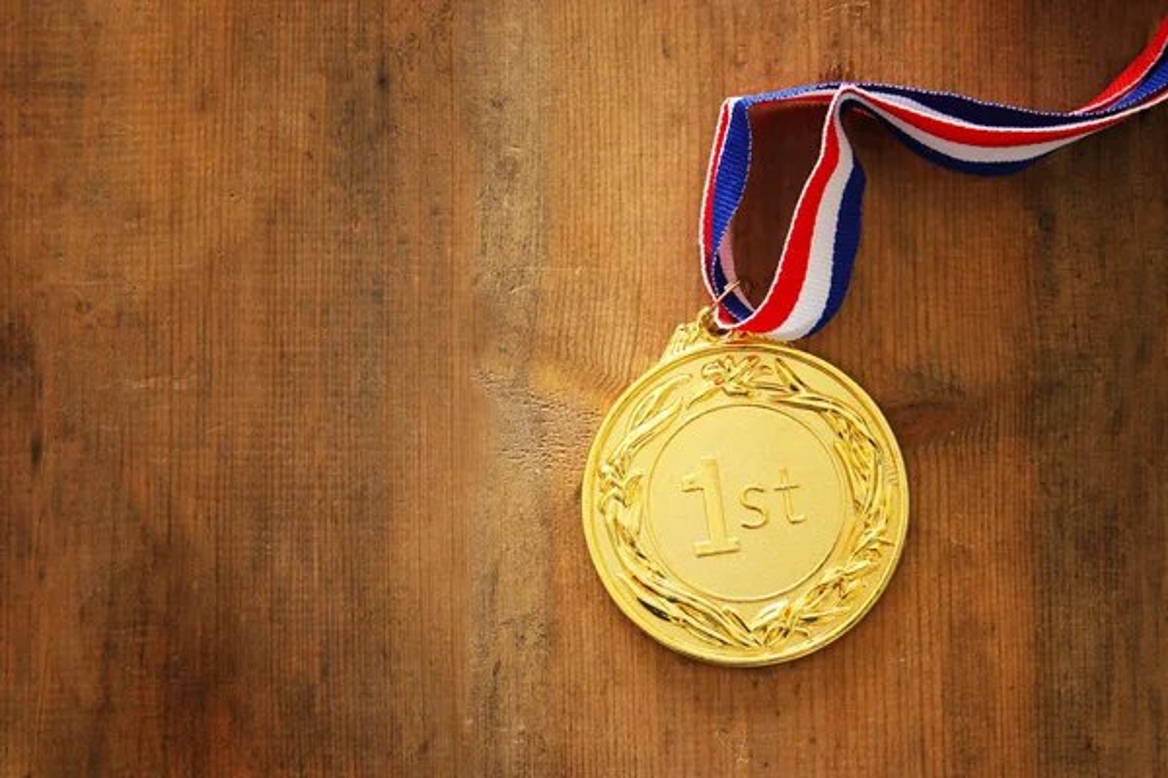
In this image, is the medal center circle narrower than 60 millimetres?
Yes.
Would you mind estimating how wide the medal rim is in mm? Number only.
50
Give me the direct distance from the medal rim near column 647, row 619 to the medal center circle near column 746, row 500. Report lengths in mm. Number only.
24
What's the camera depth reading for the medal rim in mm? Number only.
256
